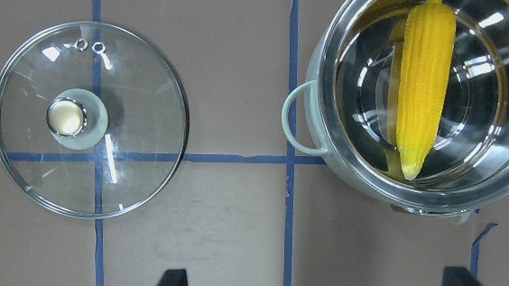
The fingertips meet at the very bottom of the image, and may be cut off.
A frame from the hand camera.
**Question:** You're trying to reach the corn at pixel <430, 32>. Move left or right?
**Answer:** right

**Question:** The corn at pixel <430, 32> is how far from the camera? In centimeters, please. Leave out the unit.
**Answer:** 42.4

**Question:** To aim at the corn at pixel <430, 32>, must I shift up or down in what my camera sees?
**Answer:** up

